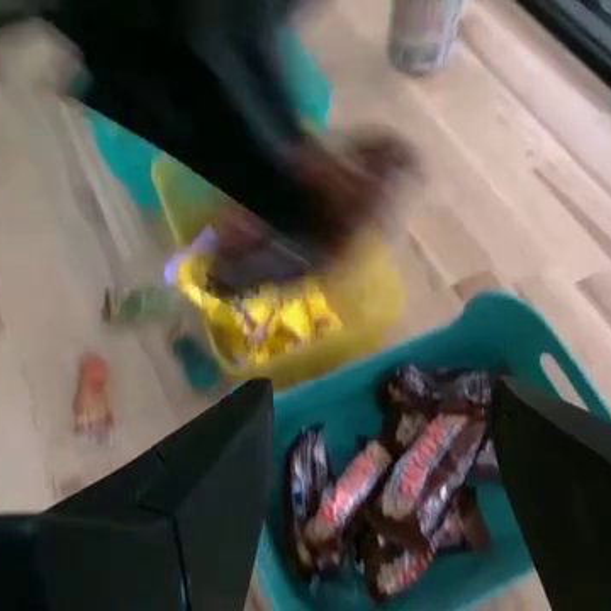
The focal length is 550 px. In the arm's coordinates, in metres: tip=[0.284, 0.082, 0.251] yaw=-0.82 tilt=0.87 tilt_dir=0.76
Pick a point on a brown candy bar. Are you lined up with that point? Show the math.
Brown candy bar: pixel (306, 482)
Going straight down, the gripper lands at: (362, 538)
Offset right in the picture ≈ -0.034 m
Offset up in the picture ≈ 0.033 m
Picture right, in the arm's axes = (cos(yaw), sin(yaw)) = (cos(-0.82), sin(-0.82)) = (0.682, -0.731)
Picture up, in the arm's axes = (-sin(yaw), cos(yaw)) = (0.731, 0.682)
Move = offset right × picture right + offset up × picture up = -0.034 × (0.682, -0.731) + 0.033 × (0.731, 0.682) = (0.001, 0.047) m
Goal = tip + move = (0.284, 0.082) + (0.001, 0.047) = (0.285, 0.129) m
Distance to move = √(0.001² + 0.047²) = 0.047 m
Lined up (within 0.02 m)? 0.047 ≥ 0.02, so no
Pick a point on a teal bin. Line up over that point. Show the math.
Teal bin: pixel (499, 336)
Going straight down, the gripper lands at: (362, 538)
Offset right in the picture ≈ 0.092 m
Offset up in the picture ≈ 0.122 m
Picture right, in the arm's axes = (cos(yaw), sin(yaw)) = (cos(-0.82), sin(-0.82)) = (0.682, -0.731)
Picture up, in the arm's axes = (-sin(yaw), cos(yaw)) = (0.731, 0.682)
Move = offset right × picture right + offset up × picture up = 0.092 × (0.682, -0.731) + 0.122 × (0.731, 0.682) = (0.152, 0.016) m
Goal = tip + move = (0.284, 0.082) + (0.152, 0.016) = (0.436, 0.098) m
Distance to move = √(0.152² + 0.016²) = 0.153 m
Already lined up (within 0.02 m)? 0.153 ≥ 0.02, so no
